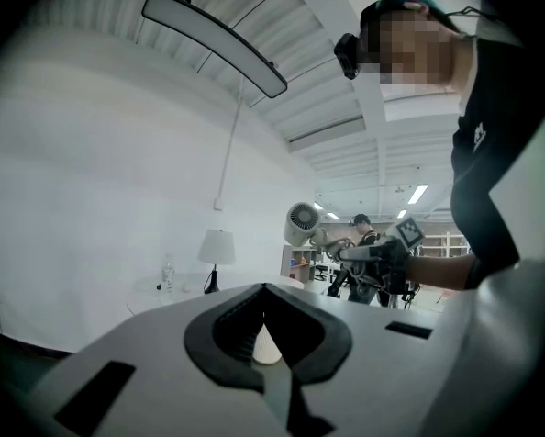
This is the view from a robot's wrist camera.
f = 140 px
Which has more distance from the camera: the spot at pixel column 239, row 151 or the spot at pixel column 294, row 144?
spot at pixel column 294, row 144
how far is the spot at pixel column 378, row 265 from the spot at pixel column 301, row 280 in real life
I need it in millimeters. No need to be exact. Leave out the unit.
1923
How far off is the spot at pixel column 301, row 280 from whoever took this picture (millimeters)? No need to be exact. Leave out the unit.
1955
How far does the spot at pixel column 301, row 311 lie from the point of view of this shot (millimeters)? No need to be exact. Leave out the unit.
68
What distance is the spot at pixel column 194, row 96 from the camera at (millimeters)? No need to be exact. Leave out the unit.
902
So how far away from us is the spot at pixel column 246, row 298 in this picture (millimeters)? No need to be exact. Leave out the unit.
83
